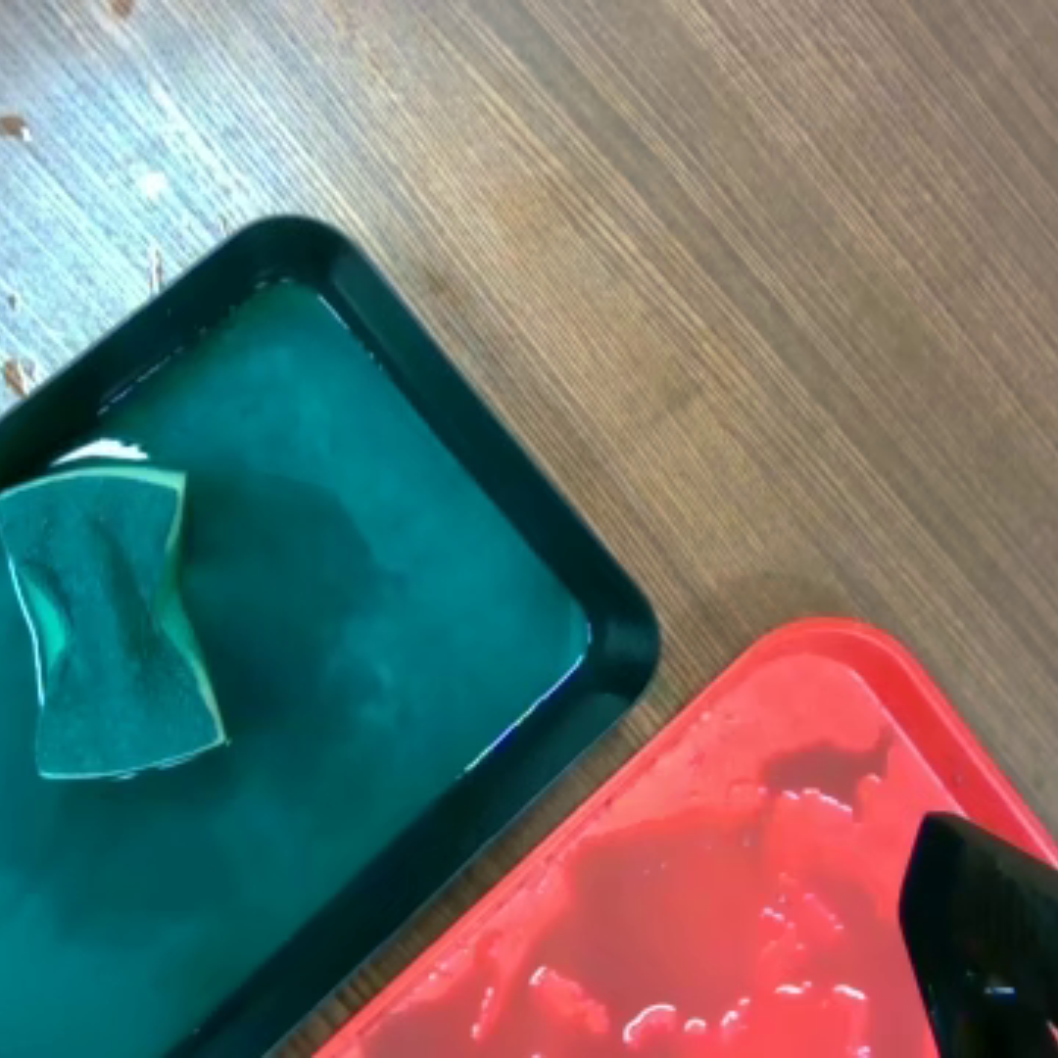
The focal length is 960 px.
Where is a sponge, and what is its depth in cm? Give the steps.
Position in the image: (104, 624)
Edge pixels: (26, 625), (179, 598)
Apparent span = √((179 − 26)² + (625 − 598)²) = 155 px
Actual span ≈ 4.4 cm
Depth = focal length × actual span / apparent span = 960 × 4.4 / 155 = 27.3 cm
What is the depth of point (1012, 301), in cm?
38.0
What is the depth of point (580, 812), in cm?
33.1
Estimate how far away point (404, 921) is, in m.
0.304
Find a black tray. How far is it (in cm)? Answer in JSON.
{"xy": [592, 636], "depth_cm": 33.4}
